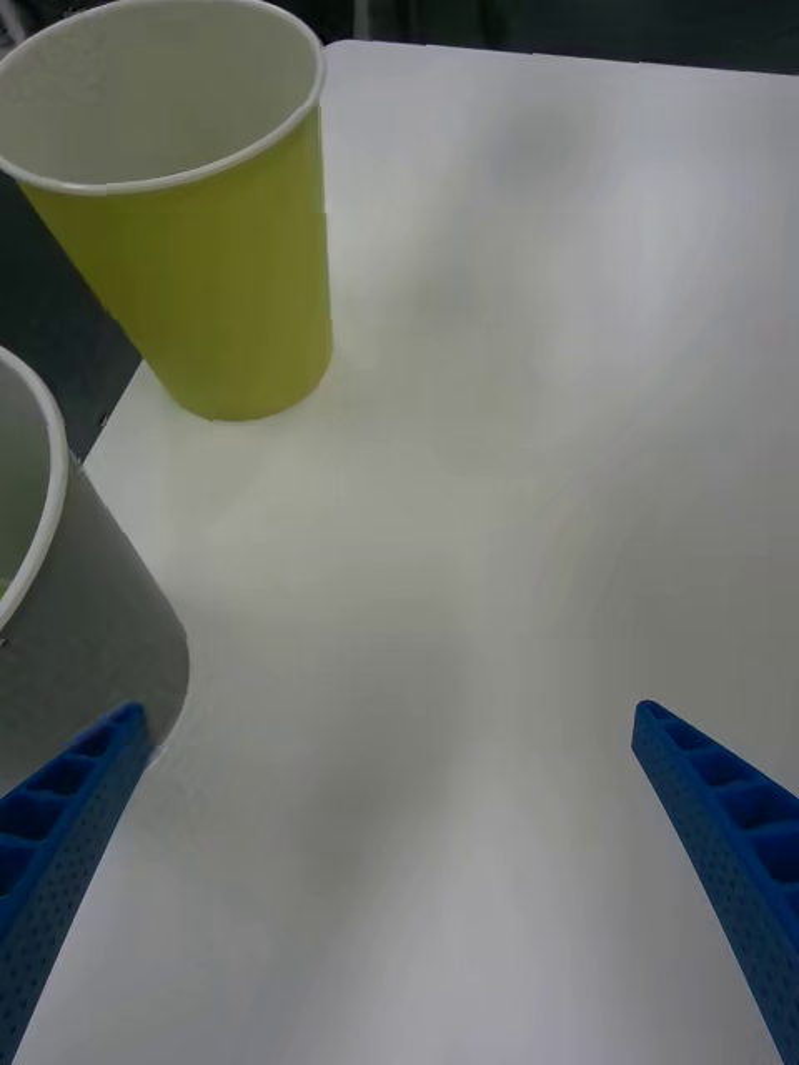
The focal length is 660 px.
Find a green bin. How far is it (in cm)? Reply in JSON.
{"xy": [233, 265], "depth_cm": 40.4}
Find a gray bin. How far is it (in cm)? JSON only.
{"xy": [84, 649], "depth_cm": 29.2}
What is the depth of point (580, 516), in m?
0.49
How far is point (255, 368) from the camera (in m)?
0.50
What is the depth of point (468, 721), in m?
0.42
